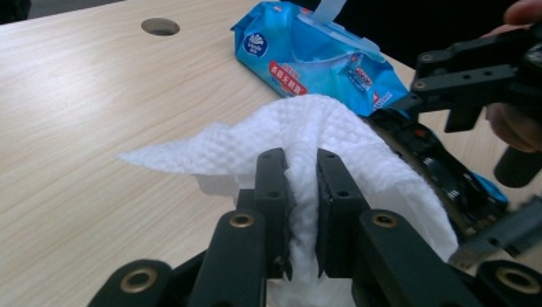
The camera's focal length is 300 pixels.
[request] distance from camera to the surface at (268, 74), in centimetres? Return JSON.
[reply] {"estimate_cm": 34.3}
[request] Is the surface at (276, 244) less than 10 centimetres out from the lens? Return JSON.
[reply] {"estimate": true}
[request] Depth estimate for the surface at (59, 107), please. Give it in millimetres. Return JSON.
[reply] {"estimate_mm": 269}
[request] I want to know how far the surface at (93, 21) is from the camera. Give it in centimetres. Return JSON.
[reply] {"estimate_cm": 37.2}
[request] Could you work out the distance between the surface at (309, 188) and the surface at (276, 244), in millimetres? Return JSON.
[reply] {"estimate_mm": 19}
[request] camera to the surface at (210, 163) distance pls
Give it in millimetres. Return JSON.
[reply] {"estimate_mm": 113}
